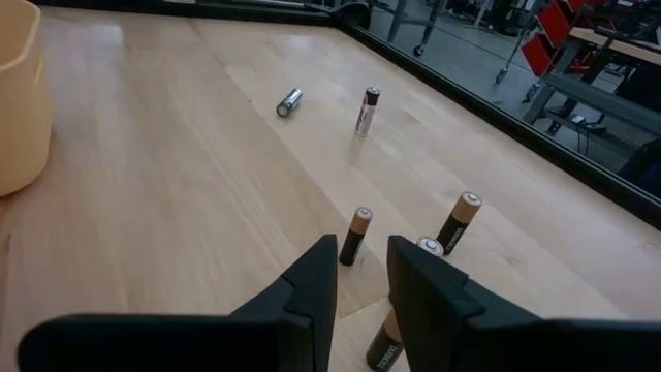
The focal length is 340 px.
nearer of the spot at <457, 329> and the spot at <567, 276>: The spot at <457, 329>.
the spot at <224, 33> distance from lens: 0.49 m.
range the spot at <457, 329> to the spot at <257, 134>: 0.27 m.
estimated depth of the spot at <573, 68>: 2.24 m.
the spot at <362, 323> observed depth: 0.18 m.
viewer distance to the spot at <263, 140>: 0.30 m.
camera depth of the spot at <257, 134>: 0.30 m.
